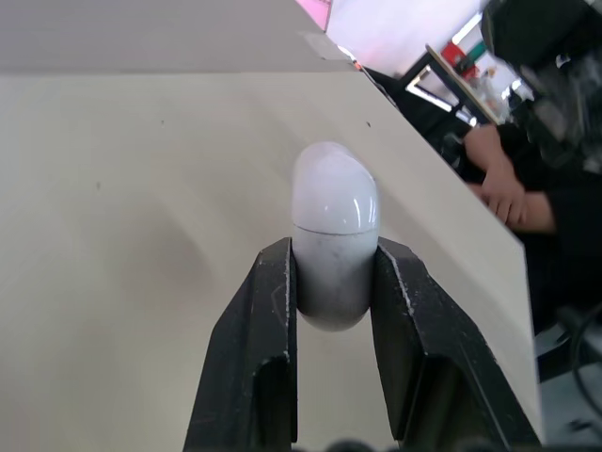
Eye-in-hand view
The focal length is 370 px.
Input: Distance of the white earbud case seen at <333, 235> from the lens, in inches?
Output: 3.1 in
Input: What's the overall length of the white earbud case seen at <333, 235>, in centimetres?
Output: 4.4 cm
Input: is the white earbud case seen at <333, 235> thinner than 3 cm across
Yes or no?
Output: yes
